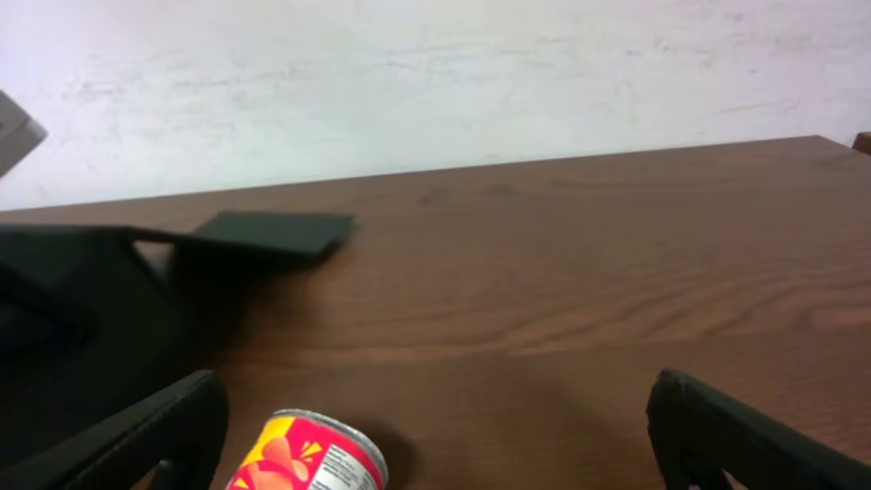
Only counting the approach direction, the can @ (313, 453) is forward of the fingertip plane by 6.3 centimeters.
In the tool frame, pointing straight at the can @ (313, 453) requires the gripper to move down.
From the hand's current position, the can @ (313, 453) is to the left.
